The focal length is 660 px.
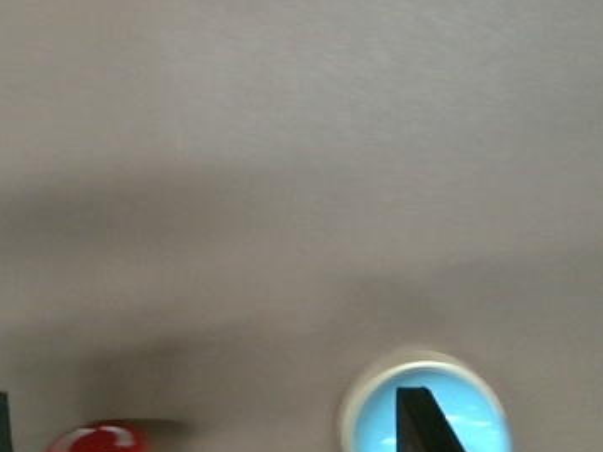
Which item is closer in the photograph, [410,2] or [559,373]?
[410,2]

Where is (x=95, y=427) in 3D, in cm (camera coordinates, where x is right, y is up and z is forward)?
(-8.4, -8.1, 26.7)

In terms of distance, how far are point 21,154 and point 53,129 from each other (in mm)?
16

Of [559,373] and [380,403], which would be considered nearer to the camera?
[380,403]

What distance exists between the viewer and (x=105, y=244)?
25.9 centimetres

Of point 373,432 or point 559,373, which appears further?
point 559,373

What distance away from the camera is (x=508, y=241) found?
0.276 meters

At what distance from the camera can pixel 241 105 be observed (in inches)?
10.10

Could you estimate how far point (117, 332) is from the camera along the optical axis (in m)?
0.265

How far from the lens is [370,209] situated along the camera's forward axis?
268 mm

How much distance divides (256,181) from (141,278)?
60 millimetres

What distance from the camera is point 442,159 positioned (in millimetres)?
268

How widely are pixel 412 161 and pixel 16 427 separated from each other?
19.4cm

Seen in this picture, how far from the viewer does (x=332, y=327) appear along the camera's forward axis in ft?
0.898

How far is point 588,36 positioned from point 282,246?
15.0cm

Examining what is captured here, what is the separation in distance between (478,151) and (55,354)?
0.190 m

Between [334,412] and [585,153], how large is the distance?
0.482 feet

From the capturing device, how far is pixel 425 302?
0.905 feet

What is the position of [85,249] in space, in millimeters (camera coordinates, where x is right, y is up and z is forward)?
(-87, -10, 258)

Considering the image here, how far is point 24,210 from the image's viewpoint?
0.254 metres

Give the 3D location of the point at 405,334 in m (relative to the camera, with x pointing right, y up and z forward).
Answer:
(0.042, -0.044, 0.277)
